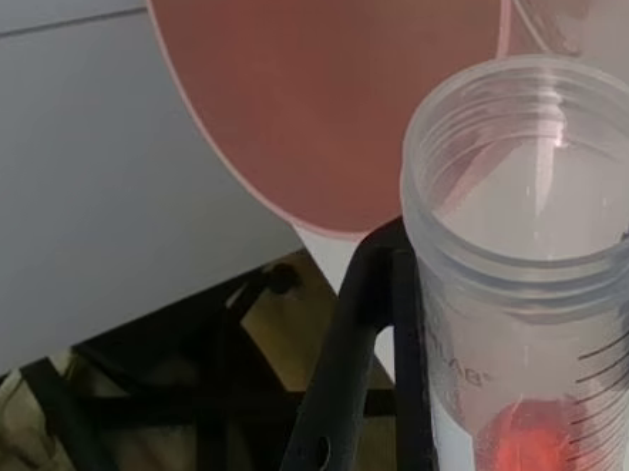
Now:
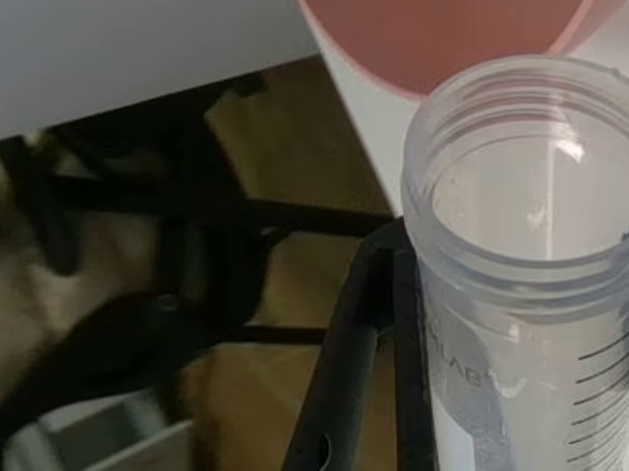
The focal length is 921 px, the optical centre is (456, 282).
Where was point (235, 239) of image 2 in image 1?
[276, 436]
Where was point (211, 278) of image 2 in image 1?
out of view
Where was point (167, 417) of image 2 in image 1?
out of view
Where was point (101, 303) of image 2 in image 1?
out of view
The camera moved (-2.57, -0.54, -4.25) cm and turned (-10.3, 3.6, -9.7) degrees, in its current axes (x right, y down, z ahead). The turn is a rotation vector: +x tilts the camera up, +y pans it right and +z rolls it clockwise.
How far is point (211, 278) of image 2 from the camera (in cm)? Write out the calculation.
In image 1: out of view, so can't triangulate
Depth by eye ≈ 123.8 cm
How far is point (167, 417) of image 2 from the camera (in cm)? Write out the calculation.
In image 1: out of view, so can't triangulate
Depth by eye ≈ 282.6 cm
